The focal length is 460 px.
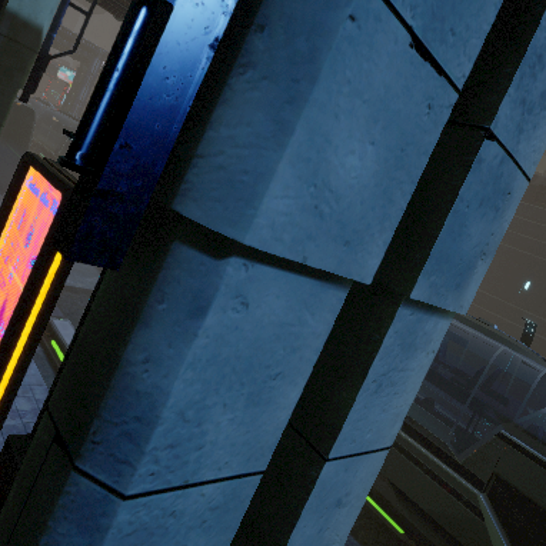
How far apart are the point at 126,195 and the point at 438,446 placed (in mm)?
11710

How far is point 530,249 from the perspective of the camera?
2680 cm

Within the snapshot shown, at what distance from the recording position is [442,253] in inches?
89.9

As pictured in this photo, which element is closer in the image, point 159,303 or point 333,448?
point 159,303

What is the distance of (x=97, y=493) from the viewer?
163 centimetres

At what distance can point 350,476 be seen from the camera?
2.73m

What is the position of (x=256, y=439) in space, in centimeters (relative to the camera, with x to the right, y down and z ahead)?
(-7, 67, 197)

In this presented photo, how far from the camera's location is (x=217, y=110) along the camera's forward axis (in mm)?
1392

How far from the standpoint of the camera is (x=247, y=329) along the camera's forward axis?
1.66 meters

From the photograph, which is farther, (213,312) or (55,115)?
(55,115)

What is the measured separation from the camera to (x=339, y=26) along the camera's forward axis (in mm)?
1303

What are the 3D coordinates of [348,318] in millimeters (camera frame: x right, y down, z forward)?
(409, 232, 2511)

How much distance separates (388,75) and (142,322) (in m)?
1.18

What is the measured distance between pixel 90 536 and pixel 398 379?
1.67 m

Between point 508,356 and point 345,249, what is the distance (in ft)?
94.6

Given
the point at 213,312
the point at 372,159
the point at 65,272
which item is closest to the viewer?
the point at 213,312

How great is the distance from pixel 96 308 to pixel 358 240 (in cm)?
103

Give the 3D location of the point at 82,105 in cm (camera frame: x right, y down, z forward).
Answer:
(-1926, -1710, 4506)

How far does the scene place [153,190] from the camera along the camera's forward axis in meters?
1.48

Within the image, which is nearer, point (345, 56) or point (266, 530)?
point (345, 56)

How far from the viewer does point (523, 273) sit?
27.1 m

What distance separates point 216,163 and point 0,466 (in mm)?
4940

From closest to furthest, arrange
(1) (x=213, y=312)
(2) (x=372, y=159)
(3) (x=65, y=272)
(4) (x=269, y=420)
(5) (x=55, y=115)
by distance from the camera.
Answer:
(1) (x=213, y=312) < (2) (x=372, y=159) < (4) (x=269, y=420) < (3) (x=65, y=272) < (5) (x=55, y=115)
